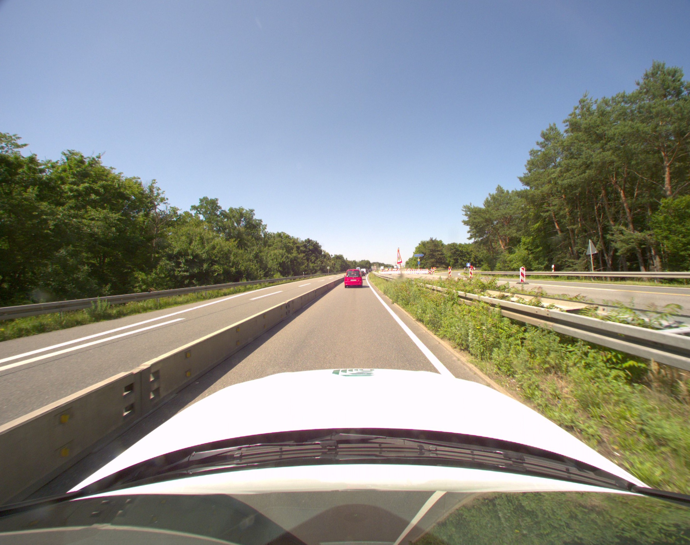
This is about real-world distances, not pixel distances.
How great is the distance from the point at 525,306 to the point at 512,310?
44cm

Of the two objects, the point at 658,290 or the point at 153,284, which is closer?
the point at 658,290

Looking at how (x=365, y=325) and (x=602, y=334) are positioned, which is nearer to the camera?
(x=602, y=334)

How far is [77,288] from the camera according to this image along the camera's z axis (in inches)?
541

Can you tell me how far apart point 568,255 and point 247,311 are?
1361 inches

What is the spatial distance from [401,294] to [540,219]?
1227 inches

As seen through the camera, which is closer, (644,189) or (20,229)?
(20,229)

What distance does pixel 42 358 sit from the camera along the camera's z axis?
4.79 metres

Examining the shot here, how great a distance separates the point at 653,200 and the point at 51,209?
4071cm

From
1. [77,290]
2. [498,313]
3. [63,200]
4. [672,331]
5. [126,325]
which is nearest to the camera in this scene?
[672,331]

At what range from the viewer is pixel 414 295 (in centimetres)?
905

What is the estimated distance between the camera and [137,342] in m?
5.77

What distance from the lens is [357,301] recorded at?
12639 millimetres

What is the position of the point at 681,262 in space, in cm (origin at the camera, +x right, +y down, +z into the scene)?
(2178, -54, 1694)

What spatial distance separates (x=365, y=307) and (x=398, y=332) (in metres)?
4.38

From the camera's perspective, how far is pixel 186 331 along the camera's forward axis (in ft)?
21.8

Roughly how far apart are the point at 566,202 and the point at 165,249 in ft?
126

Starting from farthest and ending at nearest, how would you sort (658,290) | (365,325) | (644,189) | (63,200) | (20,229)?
(644,189), (63,200), (20,229), (658,290), (365,325)

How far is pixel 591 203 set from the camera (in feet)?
82.3

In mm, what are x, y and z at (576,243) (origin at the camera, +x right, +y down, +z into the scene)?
(25330, -3049, 28821)

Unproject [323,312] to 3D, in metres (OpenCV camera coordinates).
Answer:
(-0.95, 1.51, 9.45)

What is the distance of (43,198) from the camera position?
1735cm

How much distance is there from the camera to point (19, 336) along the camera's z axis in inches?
258
